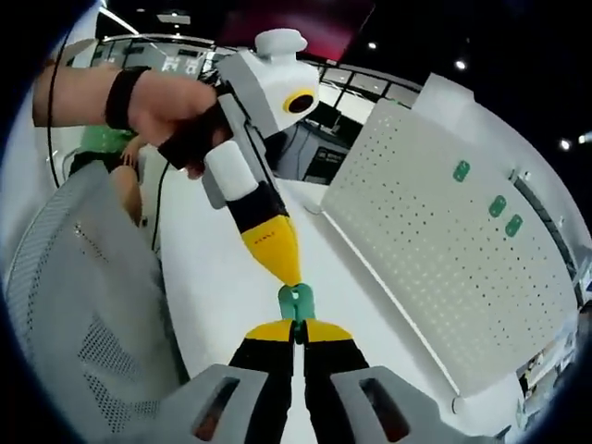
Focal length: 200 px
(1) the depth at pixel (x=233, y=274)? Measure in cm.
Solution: 28.7
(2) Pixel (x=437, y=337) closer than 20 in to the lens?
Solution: yes
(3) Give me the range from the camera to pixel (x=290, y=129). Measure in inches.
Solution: 90.6
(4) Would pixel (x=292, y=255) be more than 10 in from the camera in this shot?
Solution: no
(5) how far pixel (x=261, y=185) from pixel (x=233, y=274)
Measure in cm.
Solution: 22.3
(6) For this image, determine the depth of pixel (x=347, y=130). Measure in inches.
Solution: 136.3
